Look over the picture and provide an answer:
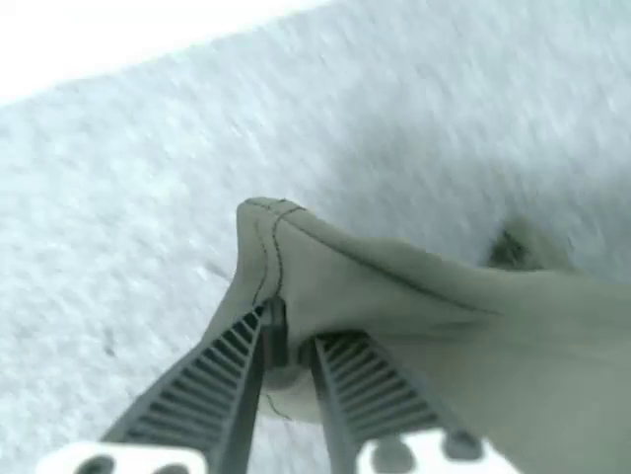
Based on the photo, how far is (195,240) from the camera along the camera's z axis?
32.8cm

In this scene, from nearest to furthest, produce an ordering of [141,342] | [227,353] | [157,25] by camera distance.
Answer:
[227,353] < [141,342] < [157,25]

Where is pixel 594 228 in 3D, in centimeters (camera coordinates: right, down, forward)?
(19.5, -0.6, 31.0)

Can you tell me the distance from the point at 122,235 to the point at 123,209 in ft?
0.066

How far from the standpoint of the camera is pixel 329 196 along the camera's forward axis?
0.330 m

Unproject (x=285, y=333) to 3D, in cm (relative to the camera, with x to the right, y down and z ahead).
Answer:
(-0.8, 2.6, 12.3)

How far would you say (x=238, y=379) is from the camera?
0.099m

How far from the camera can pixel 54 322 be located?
31.9cm

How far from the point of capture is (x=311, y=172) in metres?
0.335

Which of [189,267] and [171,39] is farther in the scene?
[171,39]

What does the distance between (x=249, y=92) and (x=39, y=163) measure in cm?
17.4

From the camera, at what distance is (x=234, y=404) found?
0.092 m

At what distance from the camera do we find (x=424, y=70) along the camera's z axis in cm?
34.9

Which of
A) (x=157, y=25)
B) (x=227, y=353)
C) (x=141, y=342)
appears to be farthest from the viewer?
(x=157, y=25)

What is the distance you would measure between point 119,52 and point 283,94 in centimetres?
14.0

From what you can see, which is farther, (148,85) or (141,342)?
(148,85)

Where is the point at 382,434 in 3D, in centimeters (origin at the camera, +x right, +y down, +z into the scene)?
(1.2, 3.6, 8.1)

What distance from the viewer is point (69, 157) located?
0.351m

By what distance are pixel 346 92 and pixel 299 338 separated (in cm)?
27.0

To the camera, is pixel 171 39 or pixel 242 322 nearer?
pixel 242 322

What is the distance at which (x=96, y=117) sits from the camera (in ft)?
1.175

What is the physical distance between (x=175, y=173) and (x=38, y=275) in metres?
0.123

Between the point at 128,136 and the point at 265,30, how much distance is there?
141 mm
